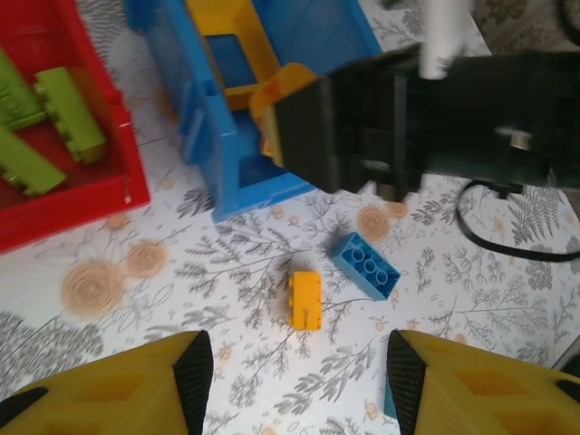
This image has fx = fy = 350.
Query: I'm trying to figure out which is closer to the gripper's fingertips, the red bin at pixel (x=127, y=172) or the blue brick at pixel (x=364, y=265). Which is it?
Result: The red bin.
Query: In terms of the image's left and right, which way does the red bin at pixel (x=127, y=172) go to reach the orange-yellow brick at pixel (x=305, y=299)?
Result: Right.
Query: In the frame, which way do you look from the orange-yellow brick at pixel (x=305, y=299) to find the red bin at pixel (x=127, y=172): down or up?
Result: Up.
